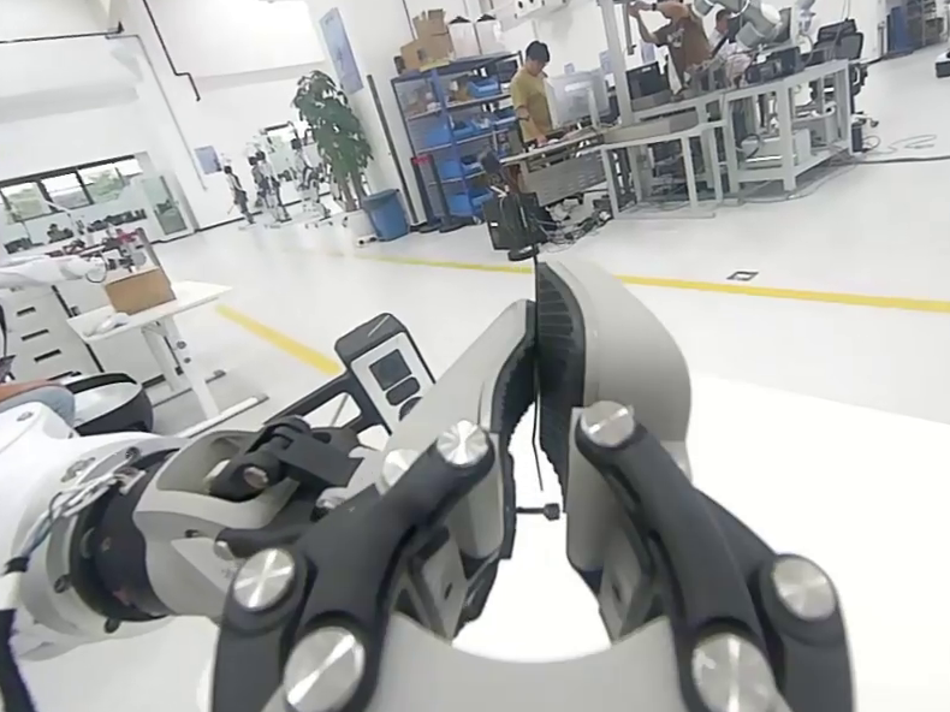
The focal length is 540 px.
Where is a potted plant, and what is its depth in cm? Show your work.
Location: (333, 135)
Endpoints: (308, 76), (366, 195)
Apparent size = √((366 - 308)² + (195 - 76)²) = 132 px
Physical size ≈ 131.9 cm
Depth = focal length · physical size / apparent size = 540 · 131.9 / 132 = 539.6 cm
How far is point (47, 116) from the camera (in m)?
6.023
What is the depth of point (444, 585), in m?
0.082
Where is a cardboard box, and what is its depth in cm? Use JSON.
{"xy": [140, 290], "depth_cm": 255.1}
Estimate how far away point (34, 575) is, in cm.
19.2
